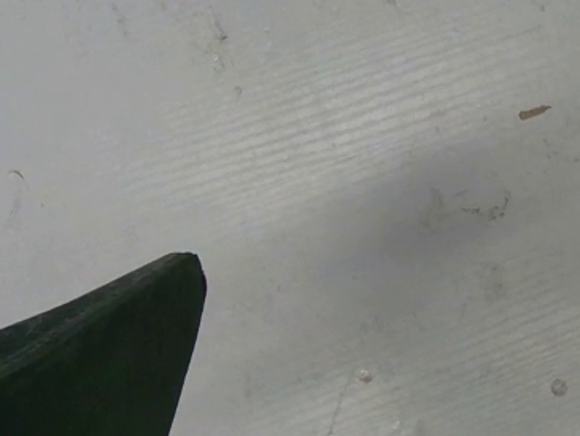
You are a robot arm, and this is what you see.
Operator: distance camera point <80, 223>
Measure in centimetres. Leave out the unit.
Robot: 29.1
Operator: Camera distance of point <358, 191> in centimetres? Leave out the unit.
Robot: 27.0
Operator: Quick one: depth of point <366, 61> in centimetres? Leave out the unit.
Robot: 26.5
Operator: How far is point <394, 288> from me, looking through this camera in centimetres? Leave out the unit.
Robot: 27.0
Operator: Camera-to-point <189, 56> range in centimetres? Leave out the unit.
Robot: 27.7
Operator: Is point <413, 403> nearer than 16 centimeters to the camera or not?
Robot: Nope
